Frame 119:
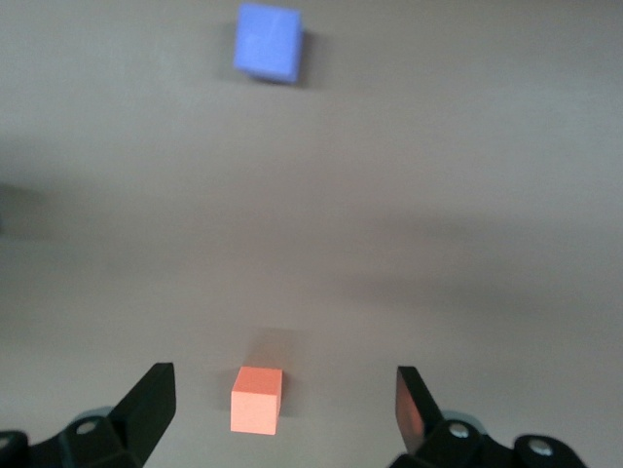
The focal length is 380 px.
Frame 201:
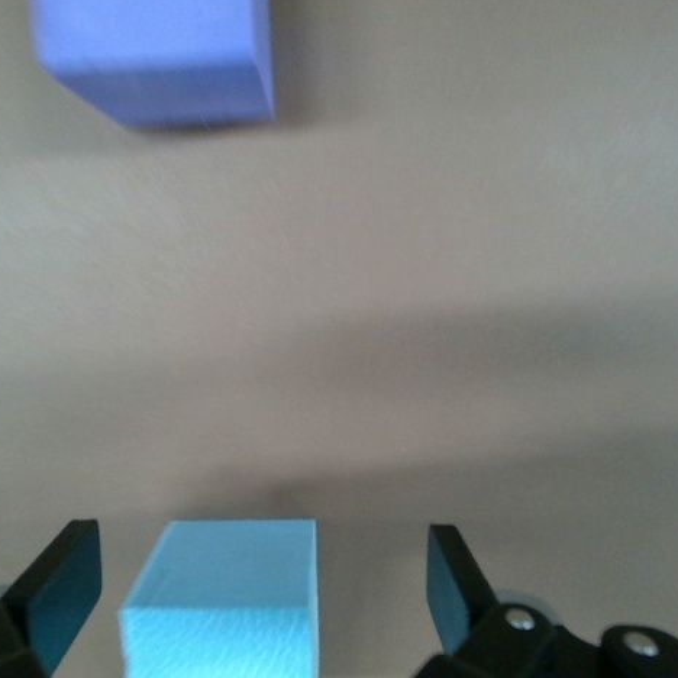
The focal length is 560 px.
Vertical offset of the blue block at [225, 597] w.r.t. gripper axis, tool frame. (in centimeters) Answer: down 2
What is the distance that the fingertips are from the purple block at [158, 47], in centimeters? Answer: 14
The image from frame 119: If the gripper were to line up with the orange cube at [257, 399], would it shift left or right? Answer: left
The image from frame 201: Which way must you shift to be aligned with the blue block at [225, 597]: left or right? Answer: left
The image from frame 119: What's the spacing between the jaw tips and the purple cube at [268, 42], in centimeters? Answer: 34
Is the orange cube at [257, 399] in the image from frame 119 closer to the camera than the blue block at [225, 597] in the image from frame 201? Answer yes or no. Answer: No.
